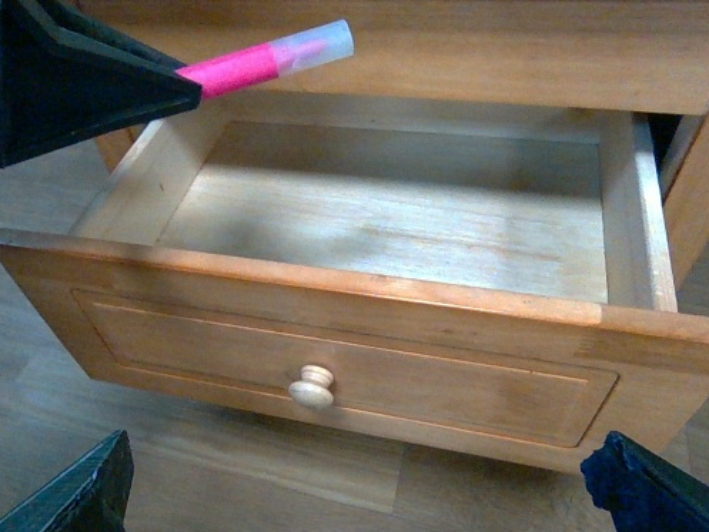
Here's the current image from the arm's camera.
Give me the longest visible dimension of the marker. Give it in cm. No need to be exact. -> 7 cm.
In terms of distance to the camera, which is greater: the marker or the cabinet rail? -> The cabinet rail.
Based on this photo, what's the distance between the marker @ x=238, y=67 and the cabinet rail @ x=424, y=26, in cm? No need to be exact. -> 13 cm.
Would you say the marker is wider than 3 cm? Return a boolean. -> False
